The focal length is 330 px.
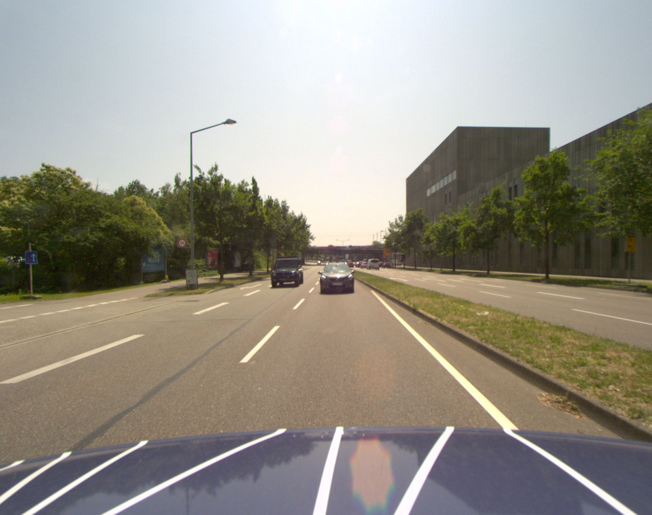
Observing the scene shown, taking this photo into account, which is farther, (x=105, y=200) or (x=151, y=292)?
(x=105, y=200)

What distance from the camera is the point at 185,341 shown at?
750 centimetres

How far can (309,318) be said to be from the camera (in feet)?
32.6

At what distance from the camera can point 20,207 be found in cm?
2142

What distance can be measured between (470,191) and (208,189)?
47.0 metres

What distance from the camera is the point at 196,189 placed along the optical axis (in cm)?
2295

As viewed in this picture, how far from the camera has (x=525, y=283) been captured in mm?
24069

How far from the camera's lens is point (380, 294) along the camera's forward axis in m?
14.7

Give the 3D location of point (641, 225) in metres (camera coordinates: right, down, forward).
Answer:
(16.68, -1.66, 16.53)

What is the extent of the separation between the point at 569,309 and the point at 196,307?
13.4m

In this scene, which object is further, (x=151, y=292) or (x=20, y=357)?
(x=151, y=292)

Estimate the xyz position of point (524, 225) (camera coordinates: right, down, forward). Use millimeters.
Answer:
(16836, -2657, 26971)

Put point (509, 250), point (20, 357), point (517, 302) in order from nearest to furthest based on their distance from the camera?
point (20, 357) < point (517, 302) < point (509, 250)

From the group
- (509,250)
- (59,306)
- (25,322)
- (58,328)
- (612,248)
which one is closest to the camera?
(58,328)

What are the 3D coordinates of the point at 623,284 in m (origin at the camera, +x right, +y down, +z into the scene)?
(20.42, 1.83, 21.42)

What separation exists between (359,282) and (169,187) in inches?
1519

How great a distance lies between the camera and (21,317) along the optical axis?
11.9 metres

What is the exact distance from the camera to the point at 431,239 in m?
54.3

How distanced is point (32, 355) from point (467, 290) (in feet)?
56.4

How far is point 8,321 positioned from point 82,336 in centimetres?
487

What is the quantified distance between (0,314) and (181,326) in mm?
8621

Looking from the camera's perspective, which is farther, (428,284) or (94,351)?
(428,284)

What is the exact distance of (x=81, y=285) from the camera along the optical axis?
2420 cm
